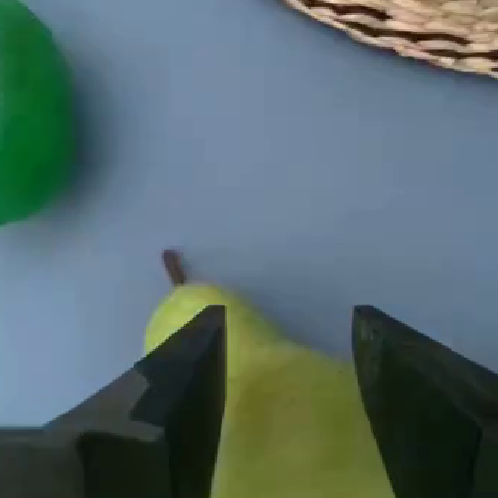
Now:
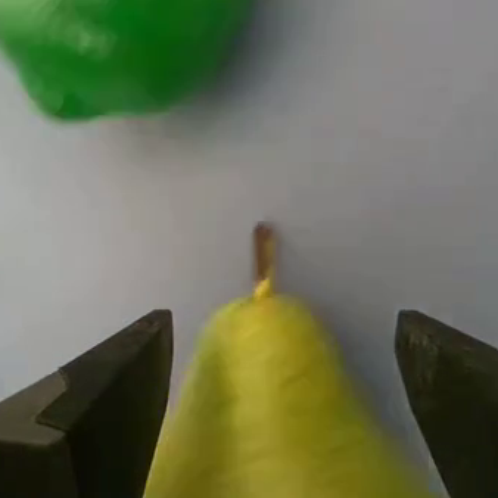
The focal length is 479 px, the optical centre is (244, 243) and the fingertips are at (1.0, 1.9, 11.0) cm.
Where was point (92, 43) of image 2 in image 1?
out of view
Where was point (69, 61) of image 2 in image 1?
out of view
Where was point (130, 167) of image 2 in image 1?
[23, 259]
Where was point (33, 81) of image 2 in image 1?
out of view
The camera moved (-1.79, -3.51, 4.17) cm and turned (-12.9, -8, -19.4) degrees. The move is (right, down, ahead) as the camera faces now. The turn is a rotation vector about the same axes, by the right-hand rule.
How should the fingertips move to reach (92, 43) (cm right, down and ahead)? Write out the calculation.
In image 1: out of view, so can't triangulate
Estimated depth ≈ 10.2 cm
Right of the camera = (x - centre x) × depth / focal length = (92 - 244) × 10.2 / 479 = -3.2 cm
Down from the camera = (y - centre y) × depth / focal length = (43 - 243) × 10.2 / 479 = -4.3 cm
Offset = (right, down, depth) - fingertips = (-3.2, -4.3, 10.2) - (1.0, 1.9, 11.0) = (-4.2, -6.2, -0.8) cm
Would closing now pinch that exact spot? no
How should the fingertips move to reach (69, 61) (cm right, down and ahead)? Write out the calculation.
In image 1: out of view, so can't triangulate
Estimated depth ≈ 10.6 cm
Right of the camera = (x - centre x) × depth / focal length = (69 - 244) × 10.6 / 479 = -3.9 cm
Down from the camera = (y - centre y) × depth / focal length = (61 - 243) × 10.6 / 479 = -4.0 cm
Offset = (right, down, depth) - fingertips = (-3.9, -4.0, 10.6) - (1.0, 1.9, 11.0) = (-4.9, -5.9, -0.4) cm
Would closing now pinch that exact spot? no
